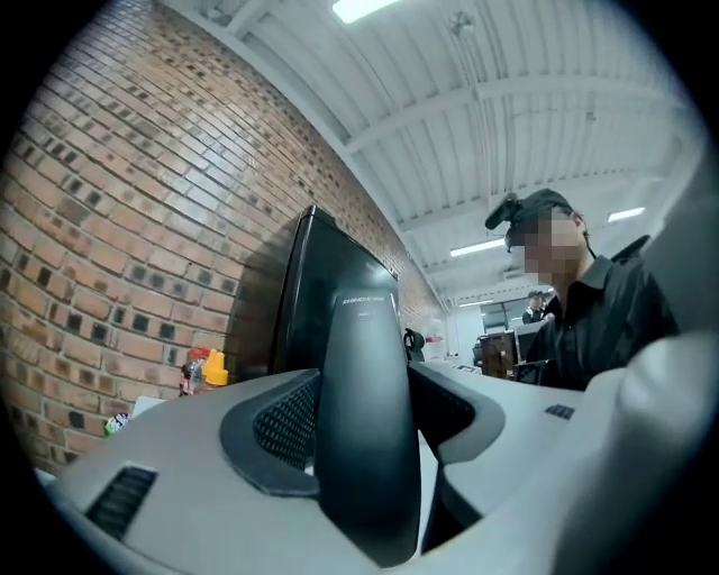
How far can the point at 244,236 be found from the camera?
52.9 centimetres

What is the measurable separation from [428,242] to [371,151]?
2044 millimetres

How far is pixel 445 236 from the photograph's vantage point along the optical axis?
2.934 m

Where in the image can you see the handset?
[362, 427]

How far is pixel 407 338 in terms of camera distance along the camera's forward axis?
4.259 ft

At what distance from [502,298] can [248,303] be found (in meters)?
5.491

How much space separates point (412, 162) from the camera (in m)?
1.675

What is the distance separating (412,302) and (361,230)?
1.391m

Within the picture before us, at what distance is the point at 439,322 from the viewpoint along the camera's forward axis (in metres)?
1.805

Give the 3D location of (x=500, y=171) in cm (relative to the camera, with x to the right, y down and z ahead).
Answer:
(175.2, -145.0, 154.5)

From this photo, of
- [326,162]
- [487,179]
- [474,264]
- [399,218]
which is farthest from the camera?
[474,264]

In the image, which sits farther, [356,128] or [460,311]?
[460,311]

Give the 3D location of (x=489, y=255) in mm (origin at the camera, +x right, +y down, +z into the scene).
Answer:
(2885, -682, 3300)

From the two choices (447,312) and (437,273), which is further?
(447,312)

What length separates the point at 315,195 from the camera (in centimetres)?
91.5

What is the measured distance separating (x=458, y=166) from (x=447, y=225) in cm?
111.6

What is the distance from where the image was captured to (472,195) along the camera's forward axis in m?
2.033

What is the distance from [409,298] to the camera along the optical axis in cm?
219.9
